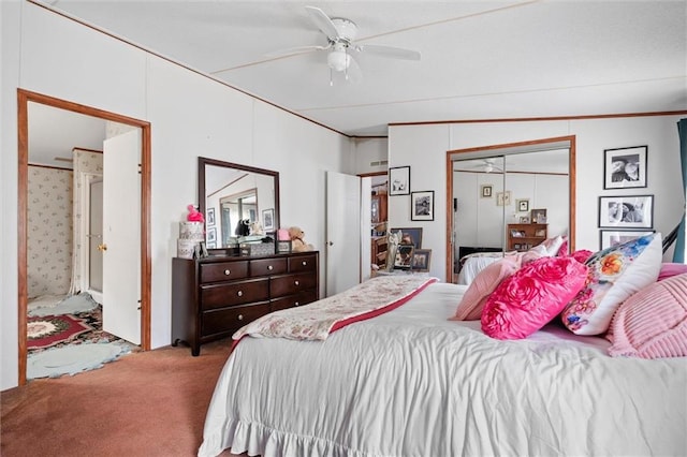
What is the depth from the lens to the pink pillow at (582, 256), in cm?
193.8
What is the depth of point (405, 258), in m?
4.992
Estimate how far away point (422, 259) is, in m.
4.891
